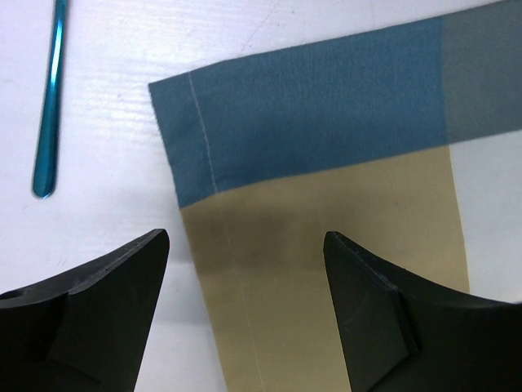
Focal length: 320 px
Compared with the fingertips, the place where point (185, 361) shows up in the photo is lower.
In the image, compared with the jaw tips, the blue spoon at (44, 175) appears higher.
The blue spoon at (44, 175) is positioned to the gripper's left.
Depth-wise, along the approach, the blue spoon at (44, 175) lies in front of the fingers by 3.5 cm.
